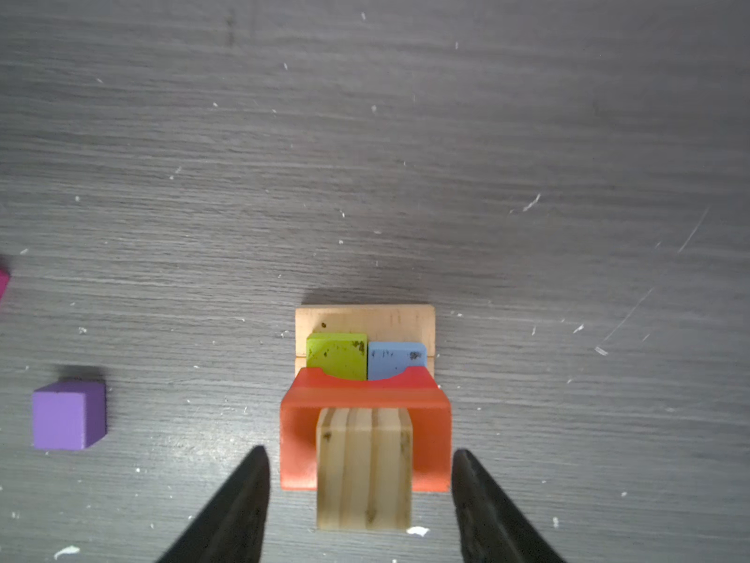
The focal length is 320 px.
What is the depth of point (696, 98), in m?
0.170
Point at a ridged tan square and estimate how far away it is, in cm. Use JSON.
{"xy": [364, 468], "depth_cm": 9.3}
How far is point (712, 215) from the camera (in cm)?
17.3
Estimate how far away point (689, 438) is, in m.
0.180
